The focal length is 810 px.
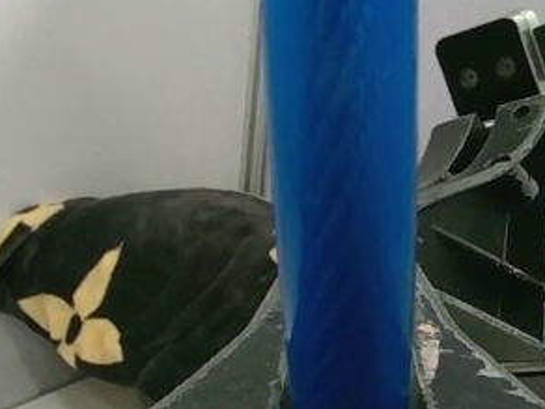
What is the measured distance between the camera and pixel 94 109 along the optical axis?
89.5 centimetres

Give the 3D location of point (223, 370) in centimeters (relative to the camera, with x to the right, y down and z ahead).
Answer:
(-0.6, 2.0, 9.7)

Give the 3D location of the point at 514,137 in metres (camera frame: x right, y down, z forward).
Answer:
(0.087, -0.024, 0.282)

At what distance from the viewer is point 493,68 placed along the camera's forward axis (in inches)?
13.04

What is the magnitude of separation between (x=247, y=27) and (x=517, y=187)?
83.2 centimetres

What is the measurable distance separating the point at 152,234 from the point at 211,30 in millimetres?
321

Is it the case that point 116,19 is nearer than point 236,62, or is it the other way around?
point 116,19

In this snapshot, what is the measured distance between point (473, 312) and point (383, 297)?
0.17 meters

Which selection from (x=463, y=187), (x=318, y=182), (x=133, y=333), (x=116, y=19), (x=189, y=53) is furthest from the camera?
(x=189, y=53)

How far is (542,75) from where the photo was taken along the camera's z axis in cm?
32.4

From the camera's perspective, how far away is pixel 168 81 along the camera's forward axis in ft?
3.19

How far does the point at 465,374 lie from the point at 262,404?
0.94 inches

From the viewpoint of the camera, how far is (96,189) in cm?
92.5

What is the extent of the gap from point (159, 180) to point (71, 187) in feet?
0.43

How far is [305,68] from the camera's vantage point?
0.07 meters

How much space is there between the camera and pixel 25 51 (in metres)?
0.81

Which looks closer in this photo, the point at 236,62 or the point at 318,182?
the point at 318,182

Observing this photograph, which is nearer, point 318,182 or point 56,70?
point 318,182

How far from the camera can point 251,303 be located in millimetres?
693

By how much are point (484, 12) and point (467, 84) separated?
581 millimetres

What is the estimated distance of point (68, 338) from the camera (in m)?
0.79

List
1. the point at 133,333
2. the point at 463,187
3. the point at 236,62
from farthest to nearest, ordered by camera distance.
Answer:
the point at 236,62 → the point at 133,333 → the point at 463,187

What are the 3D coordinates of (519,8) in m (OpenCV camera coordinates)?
(0.270, -0.214, 0.849)
